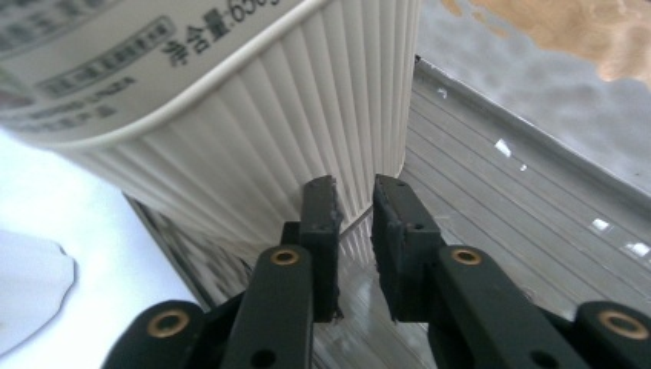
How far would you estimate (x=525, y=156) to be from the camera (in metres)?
0.162

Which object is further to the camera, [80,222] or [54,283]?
[80,222]

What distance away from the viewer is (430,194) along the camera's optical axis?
0.530 feet

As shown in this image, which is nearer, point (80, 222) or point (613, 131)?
point (613, 131)

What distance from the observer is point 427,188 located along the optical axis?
163 millimetres

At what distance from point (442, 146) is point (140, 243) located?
0.167 meters

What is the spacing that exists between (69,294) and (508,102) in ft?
0.808

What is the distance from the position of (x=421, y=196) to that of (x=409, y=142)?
30 millimetres

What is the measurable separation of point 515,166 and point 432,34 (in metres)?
0.079

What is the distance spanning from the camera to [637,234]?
14.0 centimetres

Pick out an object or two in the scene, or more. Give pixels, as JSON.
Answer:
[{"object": "cream bottle", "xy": [254, 116]}]

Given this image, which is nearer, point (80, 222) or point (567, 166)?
point (567, 166)

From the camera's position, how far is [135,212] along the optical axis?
18.7 centimetres

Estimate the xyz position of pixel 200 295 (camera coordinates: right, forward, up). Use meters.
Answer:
(-0.060, 0.160, -0.054)

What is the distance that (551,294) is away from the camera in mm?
136

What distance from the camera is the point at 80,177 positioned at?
0.666 feet

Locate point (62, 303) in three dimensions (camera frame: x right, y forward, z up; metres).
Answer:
(-0.136, 0.171, -0.062)

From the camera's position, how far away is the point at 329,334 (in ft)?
0.470
